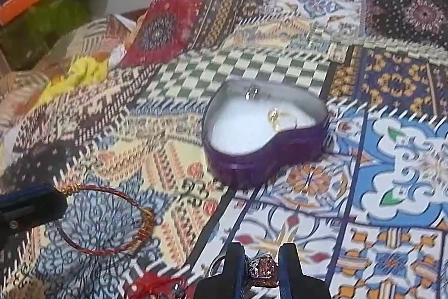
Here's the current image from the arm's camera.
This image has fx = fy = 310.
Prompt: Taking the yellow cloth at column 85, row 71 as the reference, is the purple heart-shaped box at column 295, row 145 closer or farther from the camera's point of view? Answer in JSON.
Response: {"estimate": "closer"}

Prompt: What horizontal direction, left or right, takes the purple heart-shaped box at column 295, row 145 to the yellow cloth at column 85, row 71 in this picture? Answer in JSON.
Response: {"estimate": "left"}

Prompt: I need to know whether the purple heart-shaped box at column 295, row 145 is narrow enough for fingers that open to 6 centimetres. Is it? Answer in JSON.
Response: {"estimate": false}

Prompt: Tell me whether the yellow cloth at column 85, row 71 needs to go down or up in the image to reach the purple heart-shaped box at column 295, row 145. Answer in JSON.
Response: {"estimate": "down"}

